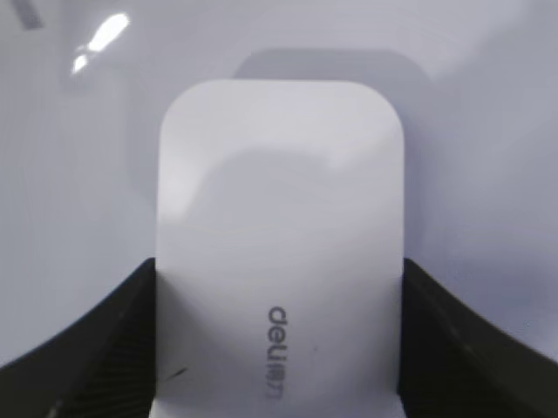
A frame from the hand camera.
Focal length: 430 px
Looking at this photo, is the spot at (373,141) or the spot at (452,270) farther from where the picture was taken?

the spot at (452,270)

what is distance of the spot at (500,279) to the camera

13.3 centimetres

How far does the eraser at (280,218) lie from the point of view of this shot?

10.4 centimetres

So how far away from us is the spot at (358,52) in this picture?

13.0 centimetres

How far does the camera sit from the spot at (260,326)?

10.4 centimetres

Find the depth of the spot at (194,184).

10.4 centimetres

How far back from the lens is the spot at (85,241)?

14.1 centimetres

